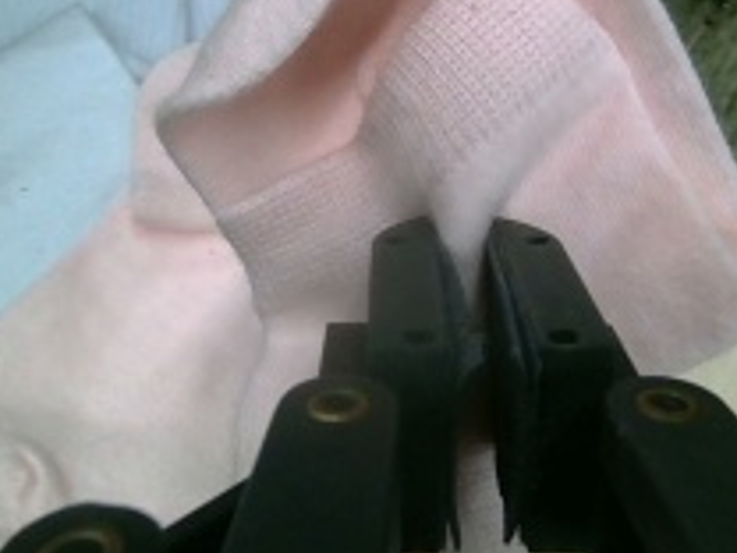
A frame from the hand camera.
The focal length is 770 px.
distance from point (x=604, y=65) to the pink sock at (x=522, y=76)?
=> 1.6 centimetres
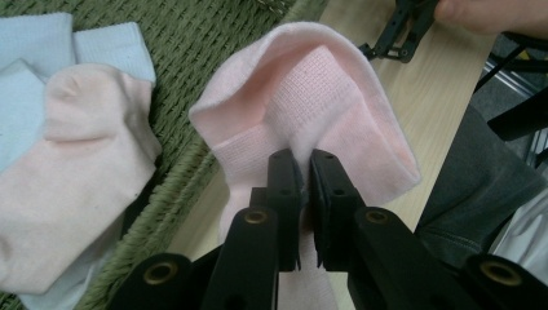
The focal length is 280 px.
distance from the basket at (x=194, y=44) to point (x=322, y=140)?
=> 18.4 centimetres
